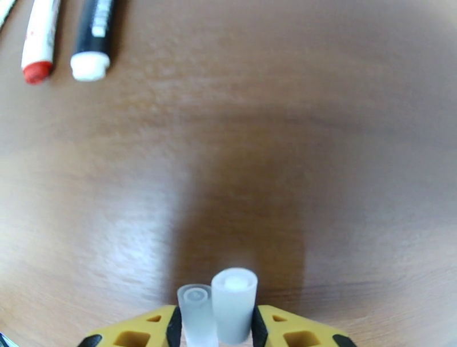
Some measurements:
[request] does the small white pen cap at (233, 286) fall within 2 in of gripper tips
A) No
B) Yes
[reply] B) Yes
